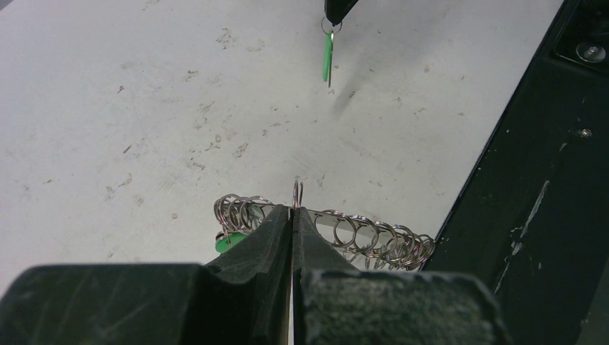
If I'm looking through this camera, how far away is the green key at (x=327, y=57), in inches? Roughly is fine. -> 15 inches.
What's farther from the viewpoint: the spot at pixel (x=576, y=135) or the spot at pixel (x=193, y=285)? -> The spot at pixel (x=576, y=135).
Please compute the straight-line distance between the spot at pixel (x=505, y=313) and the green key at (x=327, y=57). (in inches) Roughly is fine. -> 13 inches.
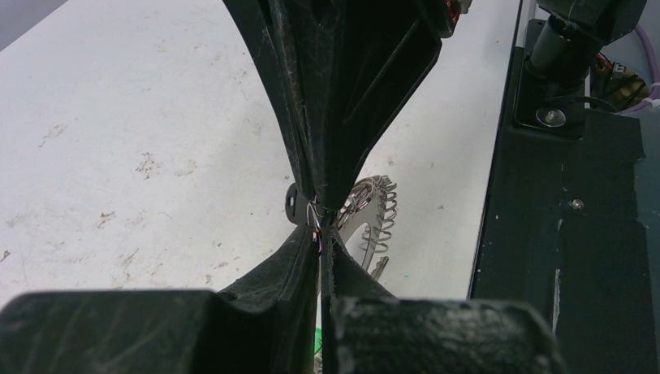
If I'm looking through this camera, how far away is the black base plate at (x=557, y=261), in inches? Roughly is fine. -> 12 inches.
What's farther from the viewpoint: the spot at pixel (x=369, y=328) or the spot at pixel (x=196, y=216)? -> The spot at pixel (x=196, y=216).
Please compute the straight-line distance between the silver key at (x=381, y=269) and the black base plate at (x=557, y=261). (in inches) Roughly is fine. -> 6 inches.
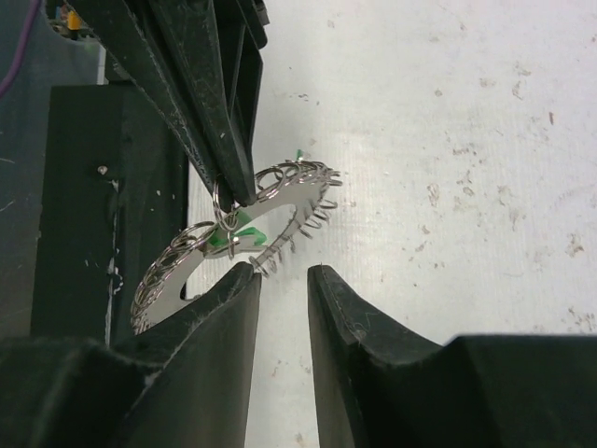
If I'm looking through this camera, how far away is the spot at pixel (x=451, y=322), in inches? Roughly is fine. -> 14 inches.
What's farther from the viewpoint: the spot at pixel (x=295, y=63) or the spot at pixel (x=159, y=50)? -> The spot at pixel (x=295, y=63).
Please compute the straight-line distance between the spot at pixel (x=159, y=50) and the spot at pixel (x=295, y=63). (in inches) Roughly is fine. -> 11 inches.
